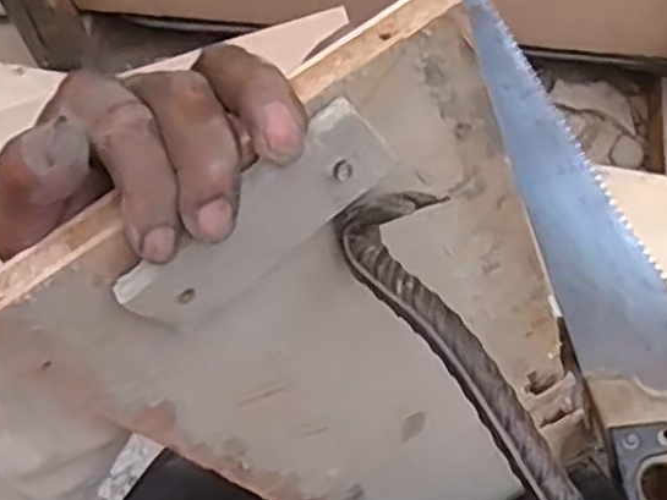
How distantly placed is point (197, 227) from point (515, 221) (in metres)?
0.178

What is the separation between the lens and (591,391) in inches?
25.15

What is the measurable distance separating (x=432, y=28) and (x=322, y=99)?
4.5 cm

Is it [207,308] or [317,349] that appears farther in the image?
[317,349]

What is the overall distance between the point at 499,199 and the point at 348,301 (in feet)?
0.273

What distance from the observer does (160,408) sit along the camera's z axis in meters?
0.369

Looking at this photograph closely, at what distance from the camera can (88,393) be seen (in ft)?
1.117

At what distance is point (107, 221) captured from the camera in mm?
284

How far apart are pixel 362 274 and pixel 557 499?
0.359ft

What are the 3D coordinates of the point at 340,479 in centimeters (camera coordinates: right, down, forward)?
(0.5, 14.4, 52.3)

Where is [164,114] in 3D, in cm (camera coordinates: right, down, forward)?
(-5.5, -4.4, 27.3)

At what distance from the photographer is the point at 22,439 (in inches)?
14.35

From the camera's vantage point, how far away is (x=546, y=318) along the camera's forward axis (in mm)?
494

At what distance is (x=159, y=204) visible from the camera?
27.0cm

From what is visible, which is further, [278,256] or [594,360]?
[594,360]

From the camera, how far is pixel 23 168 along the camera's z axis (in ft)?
0.845

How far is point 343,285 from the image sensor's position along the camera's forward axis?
14.13 inches

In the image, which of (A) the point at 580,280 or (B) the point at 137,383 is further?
(A) the point at 580,280

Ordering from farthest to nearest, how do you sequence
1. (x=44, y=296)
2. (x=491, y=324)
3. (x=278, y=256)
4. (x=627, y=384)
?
(x=627, y=384), (x=491, y=324), (x=278, y=256), (x=44, y=296)

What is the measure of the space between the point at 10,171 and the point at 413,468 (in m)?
0.384

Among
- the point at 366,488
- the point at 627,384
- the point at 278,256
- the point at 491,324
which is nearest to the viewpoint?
the point at 278,256

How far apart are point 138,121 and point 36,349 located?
92 mm

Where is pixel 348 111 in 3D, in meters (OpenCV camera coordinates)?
(0.005, -0.046, 0.277)
